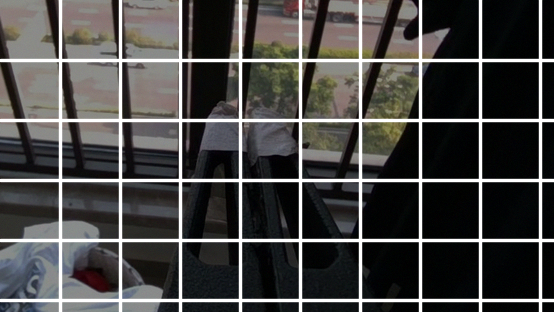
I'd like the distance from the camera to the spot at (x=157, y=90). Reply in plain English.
From where the picture was taken, the spot at (x=157, y=90) is about 104 centimetres away.

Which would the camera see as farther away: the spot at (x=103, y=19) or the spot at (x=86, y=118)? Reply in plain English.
Of the spot at (x=103, y=19) and the spot at (x=86, y=118), the one with the larger depth is the spot at (x=86, y=118).

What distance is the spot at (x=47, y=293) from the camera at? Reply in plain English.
In camera coordinates, the spot at (x=47, y=293) has a depth of 83 centimetres.

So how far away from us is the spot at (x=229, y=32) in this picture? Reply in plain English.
The camera is separated from the spot at (x=229, y=32) by 91 centimetres.

